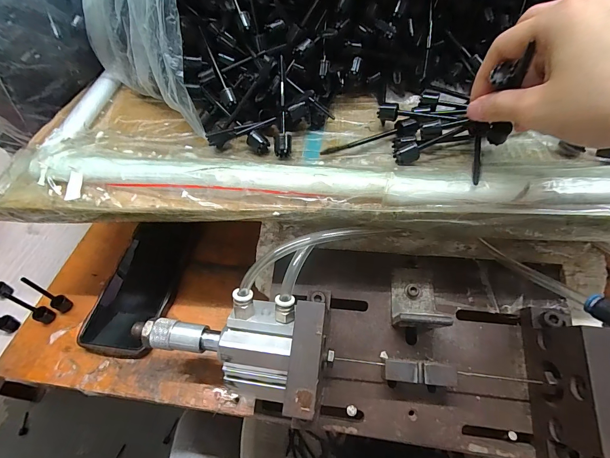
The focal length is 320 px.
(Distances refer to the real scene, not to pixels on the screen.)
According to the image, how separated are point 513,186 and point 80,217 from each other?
1.078ft

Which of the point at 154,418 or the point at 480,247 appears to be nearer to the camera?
the point at 480,247

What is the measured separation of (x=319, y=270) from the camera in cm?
29.8

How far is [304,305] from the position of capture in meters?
0.215

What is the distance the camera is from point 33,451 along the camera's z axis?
2.930 ft

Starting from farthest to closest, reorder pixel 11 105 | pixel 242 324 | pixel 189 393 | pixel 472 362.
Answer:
pixel 11 105 → pixel 189 393 → pixel 472 362 → pixel 242 324

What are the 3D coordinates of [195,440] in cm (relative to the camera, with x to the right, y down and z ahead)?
(-14.5, 28.0, 42.4)

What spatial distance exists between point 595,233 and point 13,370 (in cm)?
51.3

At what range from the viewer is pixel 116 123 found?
325 millimetres

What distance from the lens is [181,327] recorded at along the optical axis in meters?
0.254

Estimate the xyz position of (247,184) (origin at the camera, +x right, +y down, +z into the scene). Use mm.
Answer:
(-43, -33, 239)

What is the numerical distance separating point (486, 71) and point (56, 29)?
42.0 centimetres

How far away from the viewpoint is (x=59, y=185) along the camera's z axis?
0.265 m

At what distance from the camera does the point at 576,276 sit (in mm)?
285

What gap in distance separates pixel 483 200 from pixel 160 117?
1.000 ft

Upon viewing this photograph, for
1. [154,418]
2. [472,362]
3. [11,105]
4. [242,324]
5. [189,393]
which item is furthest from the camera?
[154,418]

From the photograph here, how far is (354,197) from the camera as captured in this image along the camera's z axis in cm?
22.8

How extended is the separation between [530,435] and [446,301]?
0.354ft

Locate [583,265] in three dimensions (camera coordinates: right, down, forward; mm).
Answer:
(247, 32, 284)

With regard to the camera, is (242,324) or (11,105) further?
(11,105)

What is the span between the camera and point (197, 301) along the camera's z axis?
0.351 metres

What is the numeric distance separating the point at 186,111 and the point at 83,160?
9.8cm

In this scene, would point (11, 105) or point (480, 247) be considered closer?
point (480, 247)
